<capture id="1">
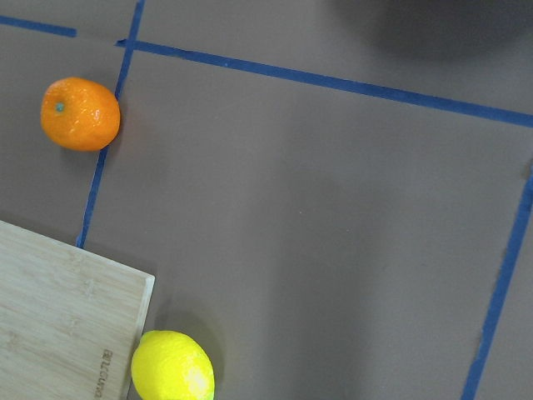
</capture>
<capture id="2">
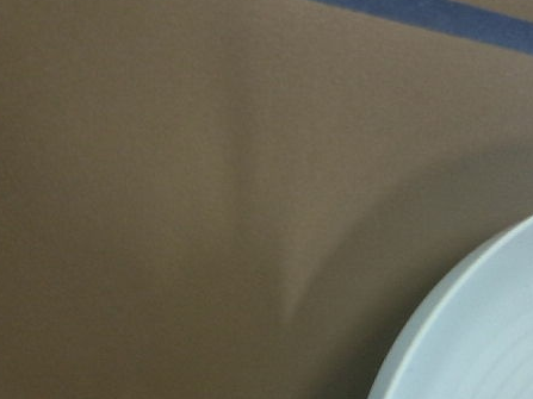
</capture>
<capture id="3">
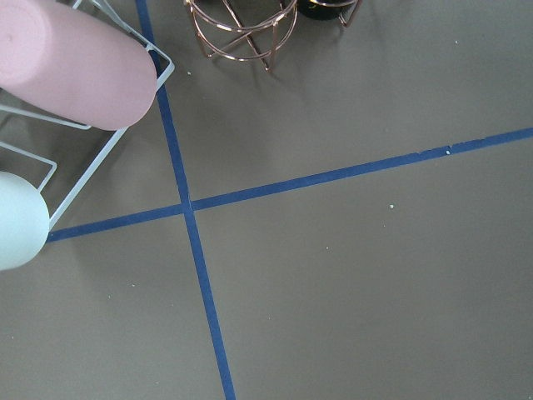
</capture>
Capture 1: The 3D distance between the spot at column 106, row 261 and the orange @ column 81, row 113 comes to 15 centimetres.
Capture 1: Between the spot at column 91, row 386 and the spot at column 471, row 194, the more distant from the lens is the spot at column 91, row 386.
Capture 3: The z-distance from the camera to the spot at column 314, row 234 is 38 centimetres.
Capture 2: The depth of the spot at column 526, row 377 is 17 centimetres.
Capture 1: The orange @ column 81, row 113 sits 37 centimetres from the camera.
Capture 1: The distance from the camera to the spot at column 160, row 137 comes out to 40 centimetres.
